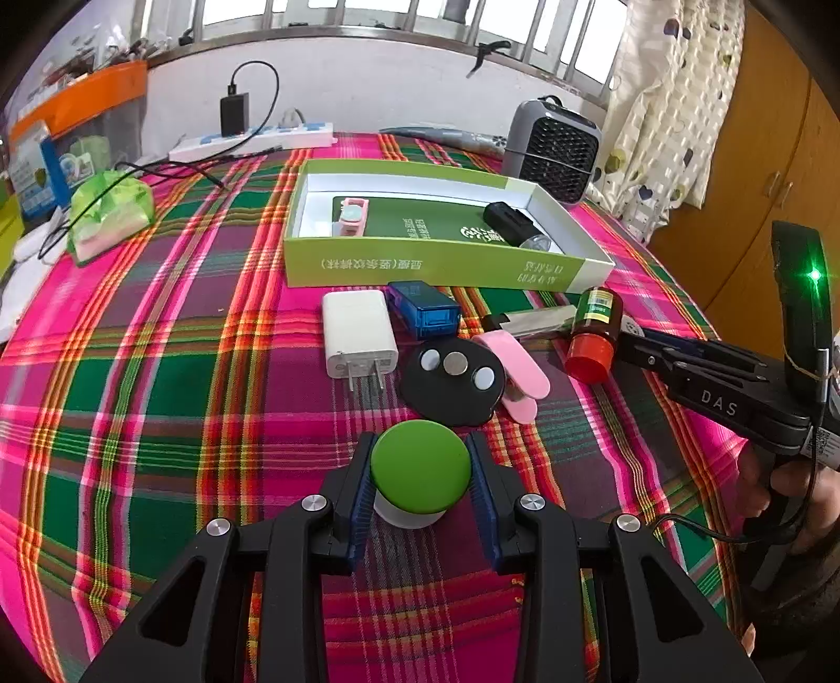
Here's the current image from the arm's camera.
1. how long the white charger in real life
[meters]
0.044
2. Give me the depth of the power strip. [meters]
0.334
3. How wide is the white charger from the gripper's point of view? [meters]
0.031
4. Let me check the distance from the white charger at (357, 331) to the power strip at (252, 145). [meters]
0.397
5. What is the depth value of the green cap? [meters]
0.100
